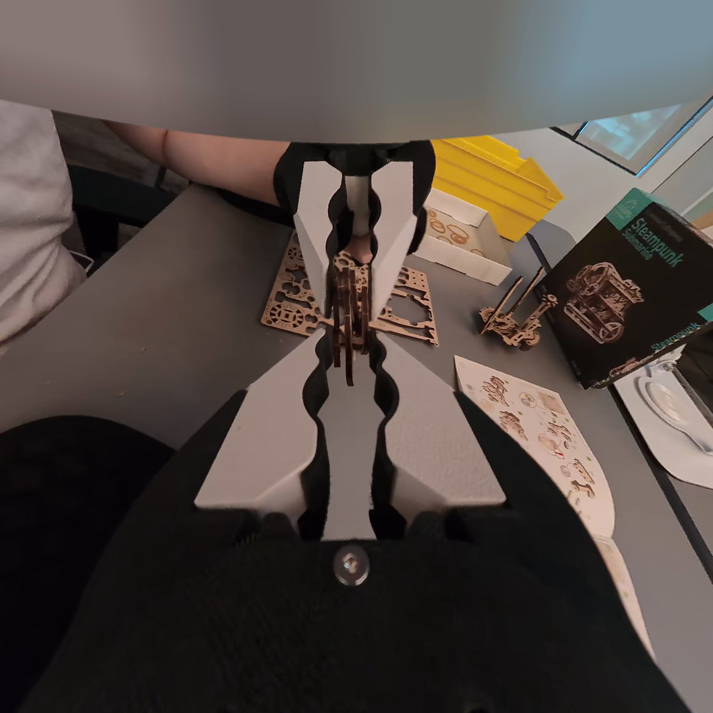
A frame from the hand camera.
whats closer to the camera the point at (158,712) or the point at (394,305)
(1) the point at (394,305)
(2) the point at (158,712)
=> 2
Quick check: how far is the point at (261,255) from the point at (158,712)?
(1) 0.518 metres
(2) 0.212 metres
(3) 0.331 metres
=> 3
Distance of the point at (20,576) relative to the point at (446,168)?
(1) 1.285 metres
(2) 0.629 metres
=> 2
